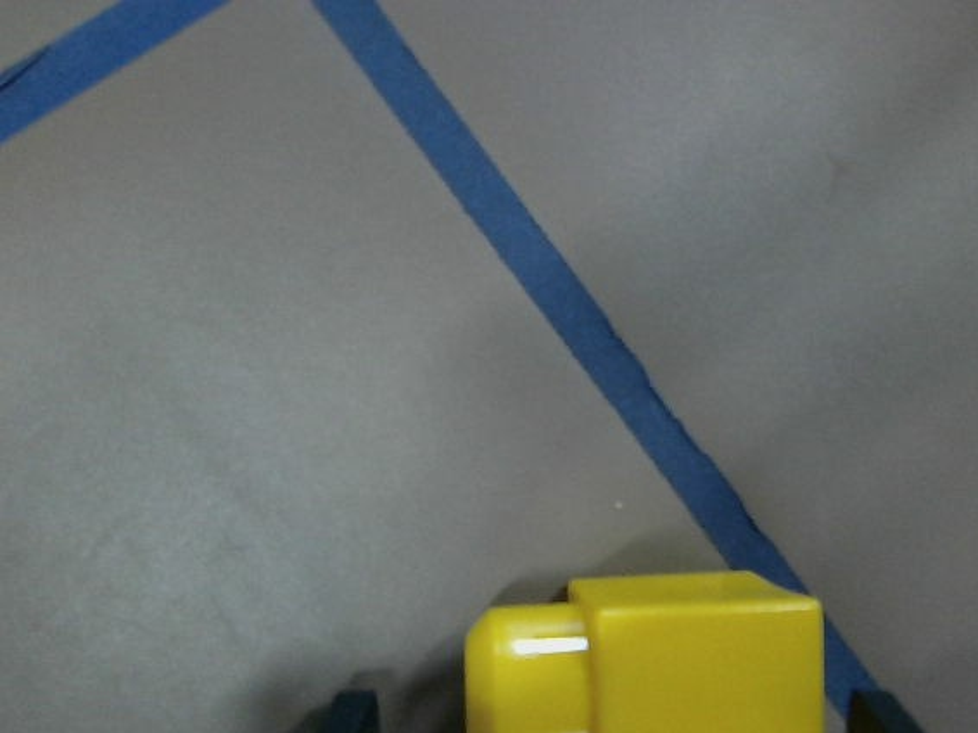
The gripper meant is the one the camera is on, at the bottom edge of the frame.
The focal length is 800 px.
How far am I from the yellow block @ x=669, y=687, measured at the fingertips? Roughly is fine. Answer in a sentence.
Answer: The Euclidean distance from the gripper fingertips to the yellow block @ x=669, y=687 is 4 cm.
